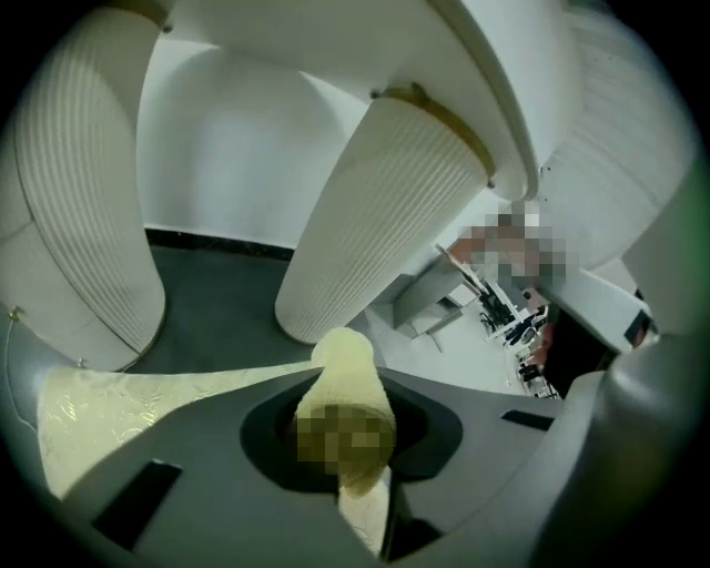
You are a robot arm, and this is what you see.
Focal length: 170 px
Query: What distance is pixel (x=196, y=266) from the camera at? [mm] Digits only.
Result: 531
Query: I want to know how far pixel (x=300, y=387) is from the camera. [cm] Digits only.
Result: 7.9
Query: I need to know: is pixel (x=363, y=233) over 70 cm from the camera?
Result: No
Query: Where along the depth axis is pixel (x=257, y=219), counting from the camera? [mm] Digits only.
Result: 601
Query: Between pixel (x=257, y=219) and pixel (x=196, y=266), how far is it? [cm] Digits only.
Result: 32.1
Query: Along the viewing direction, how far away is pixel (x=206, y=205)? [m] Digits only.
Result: 0.466
